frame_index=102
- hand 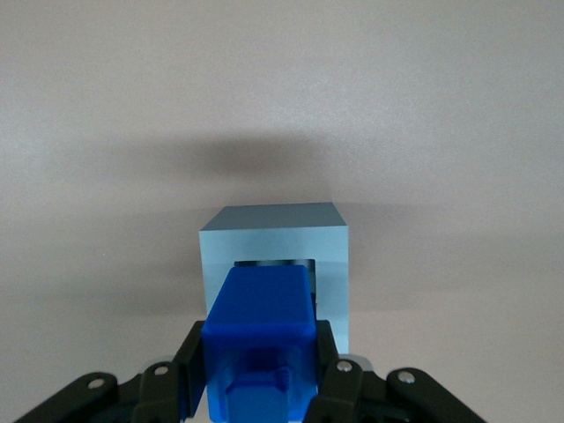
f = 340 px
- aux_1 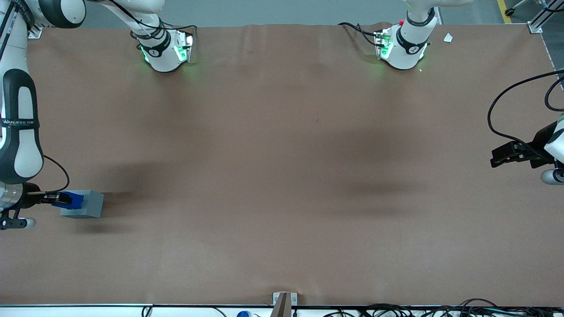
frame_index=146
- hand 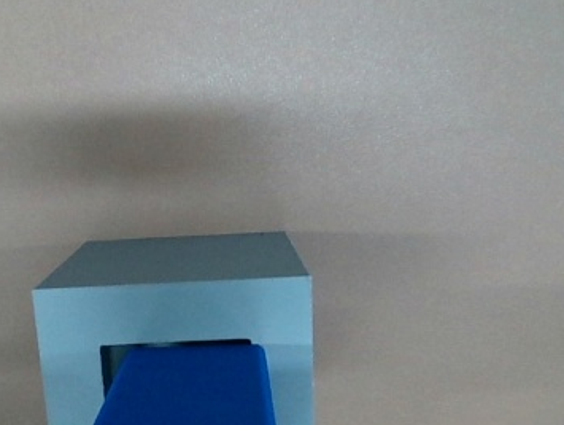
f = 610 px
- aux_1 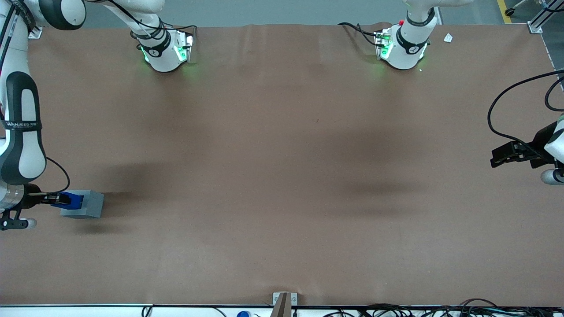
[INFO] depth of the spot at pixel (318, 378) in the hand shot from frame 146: 11 inches
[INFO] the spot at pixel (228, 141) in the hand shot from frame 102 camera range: 11 inches
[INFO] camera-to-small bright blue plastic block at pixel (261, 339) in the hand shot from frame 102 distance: 5 inches
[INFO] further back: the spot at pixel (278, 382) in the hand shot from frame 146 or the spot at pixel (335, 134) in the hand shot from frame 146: the spot at pixel (335, 134) in the hand shot from frame 146
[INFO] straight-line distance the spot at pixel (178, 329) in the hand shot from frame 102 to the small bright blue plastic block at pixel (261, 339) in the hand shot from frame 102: 8 inches
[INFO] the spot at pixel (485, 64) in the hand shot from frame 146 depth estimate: 11 inches
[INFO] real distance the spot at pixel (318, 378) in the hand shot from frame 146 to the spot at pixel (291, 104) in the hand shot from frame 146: 5 inches
